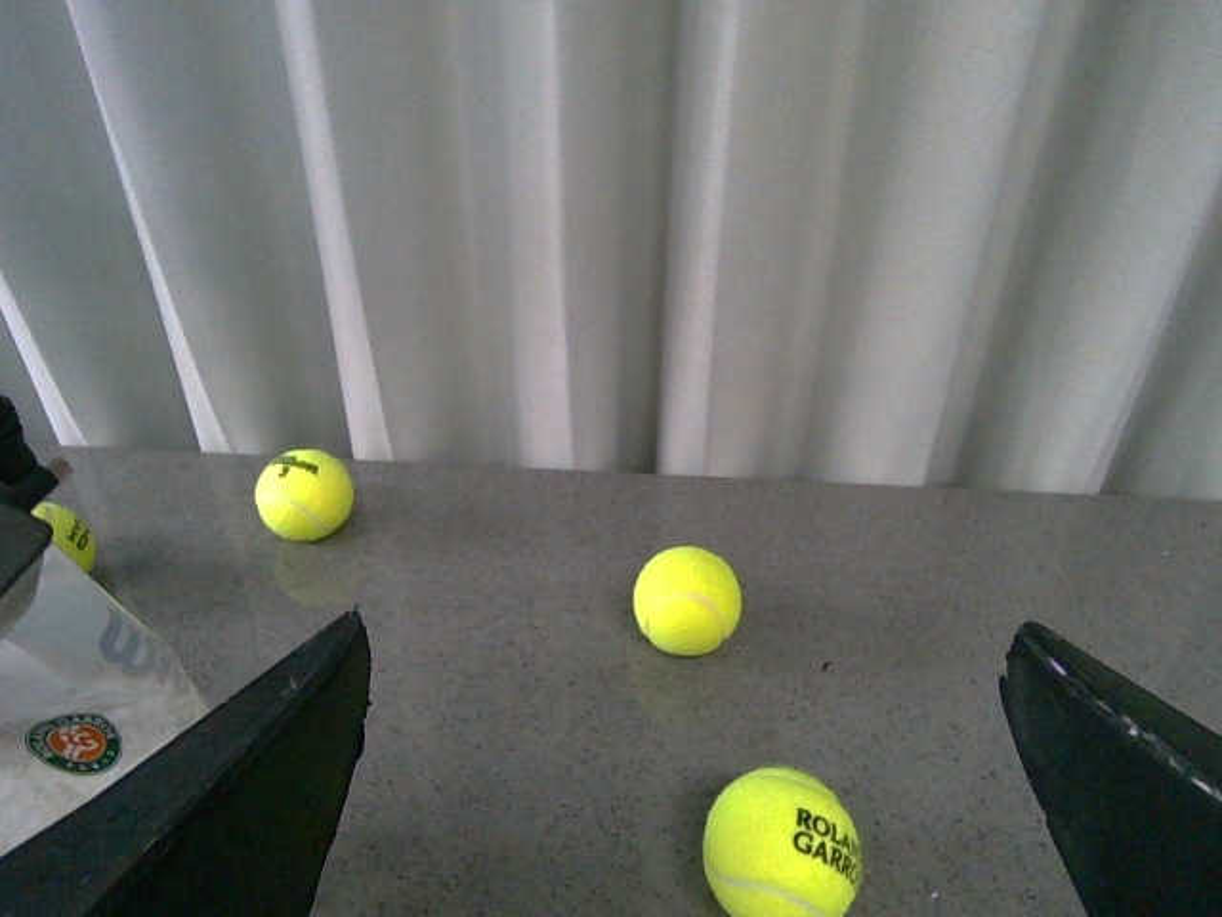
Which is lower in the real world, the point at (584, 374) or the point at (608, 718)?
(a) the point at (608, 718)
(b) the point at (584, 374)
a
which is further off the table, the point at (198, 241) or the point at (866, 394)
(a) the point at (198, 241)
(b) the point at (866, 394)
a
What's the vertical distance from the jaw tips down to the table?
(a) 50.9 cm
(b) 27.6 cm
b
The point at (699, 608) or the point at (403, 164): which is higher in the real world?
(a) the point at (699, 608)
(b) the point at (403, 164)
b
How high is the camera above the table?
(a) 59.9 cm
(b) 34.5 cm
b
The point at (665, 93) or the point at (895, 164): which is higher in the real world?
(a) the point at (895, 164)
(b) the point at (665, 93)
b
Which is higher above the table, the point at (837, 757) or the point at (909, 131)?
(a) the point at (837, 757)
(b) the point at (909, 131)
b
